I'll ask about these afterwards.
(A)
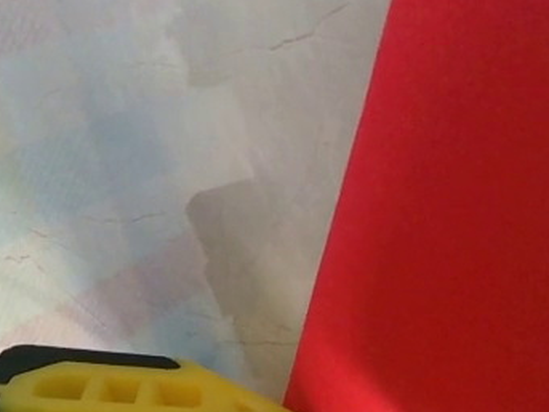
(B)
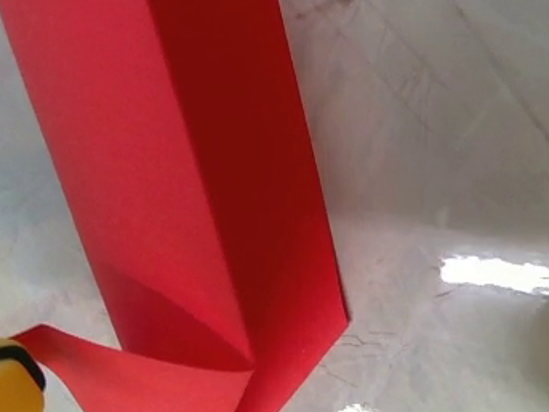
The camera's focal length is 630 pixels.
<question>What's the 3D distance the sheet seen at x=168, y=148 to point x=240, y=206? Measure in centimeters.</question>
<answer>1.5 centimetres</answer>
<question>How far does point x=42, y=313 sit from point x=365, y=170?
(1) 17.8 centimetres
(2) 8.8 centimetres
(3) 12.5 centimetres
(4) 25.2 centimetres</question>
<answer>1</answer>
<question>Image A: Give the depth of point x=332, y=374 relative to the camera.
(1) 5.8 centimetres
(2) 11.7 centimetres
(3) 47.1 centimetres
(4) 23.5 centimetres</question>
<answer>2</answer>
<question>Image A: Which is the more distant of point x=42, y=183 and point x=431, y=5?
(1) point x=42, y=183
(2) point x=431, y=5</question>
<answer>1</answer>
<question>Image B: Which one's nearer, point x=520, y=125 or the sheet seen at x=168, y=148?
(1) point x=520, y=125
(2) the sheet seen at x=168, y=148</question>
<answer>1</answer>
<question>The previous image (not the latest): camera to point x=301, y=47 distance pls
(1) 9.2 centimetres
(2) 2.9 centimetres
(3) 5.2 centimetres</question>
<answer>1</answer>
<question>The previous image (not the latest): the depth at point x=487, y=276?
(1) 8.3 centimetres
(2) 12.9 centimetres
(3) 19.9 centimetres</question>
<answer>1</answer>
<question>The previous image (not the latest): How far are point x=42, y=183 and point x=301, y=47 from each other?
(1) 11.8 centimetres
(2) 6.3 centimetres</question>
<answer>1</answer>
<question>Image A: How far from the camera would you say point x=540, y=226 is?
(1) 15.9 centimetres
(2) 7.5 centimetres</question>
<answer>2</answer>
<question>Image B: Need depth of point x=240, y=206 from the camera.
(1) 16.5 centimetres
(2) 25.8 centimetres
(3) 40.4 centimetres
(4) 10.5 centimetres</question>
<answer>4</answer>
